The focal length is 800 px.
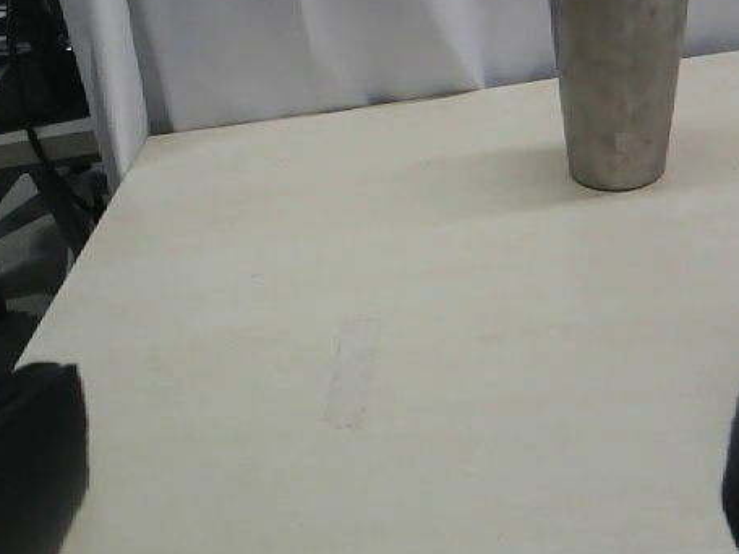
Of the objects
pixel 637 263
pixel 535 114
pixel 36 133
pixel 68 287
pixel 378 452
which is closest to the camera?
pixel 378 452

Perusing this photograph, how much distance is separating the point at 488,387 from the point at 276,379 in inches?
4.35

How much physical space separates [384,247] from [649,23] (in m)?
0.201

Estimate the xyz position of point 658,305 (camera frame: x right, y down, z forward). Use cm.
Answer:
(15.0, 1.5, 40.8)

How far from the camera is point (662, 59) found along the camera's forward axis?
45.0 cm

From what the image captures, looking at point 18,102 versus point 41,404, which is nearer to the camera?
point 41,404

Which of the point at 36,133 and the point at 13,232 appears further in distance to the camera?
the point at 13,232

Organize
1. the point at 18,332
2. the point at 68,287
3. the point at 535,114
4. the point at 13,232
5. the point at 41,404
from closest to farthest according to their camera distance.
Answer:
1. the point at 41,404
2. the point at 68,287
3. the point at 535,114
4. the point at 18,332
5. the point at 13,232

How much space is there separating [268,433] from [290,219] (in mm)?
198

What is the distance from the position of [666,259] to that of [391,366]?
0.166 metres

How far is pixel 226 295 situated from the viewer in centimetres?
48.8

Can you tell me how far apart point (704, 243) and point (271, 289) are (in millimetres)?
253

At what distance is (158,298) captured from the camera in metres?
0.498

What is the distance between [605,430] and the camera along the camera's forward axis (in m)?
0.348

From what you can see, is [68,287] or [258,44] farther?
[258,44]

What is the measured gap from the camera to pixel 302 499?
350 millimetres

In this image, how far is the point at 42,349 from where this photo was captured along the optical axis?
47.7 centimetres

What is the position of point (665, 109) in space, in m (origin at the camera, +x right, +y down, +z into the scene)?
(0.181, -0.103, 0.477)

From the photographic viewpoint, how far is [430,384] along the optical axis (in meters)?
0.392

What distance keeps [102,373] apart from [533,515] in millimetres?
250

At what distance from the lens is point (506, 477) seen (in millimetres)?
339

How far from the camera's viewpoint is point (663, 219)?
0.469m

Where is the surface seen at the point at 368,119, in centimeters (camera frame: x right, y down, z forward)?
(-0.1, -13.2, 66.2)
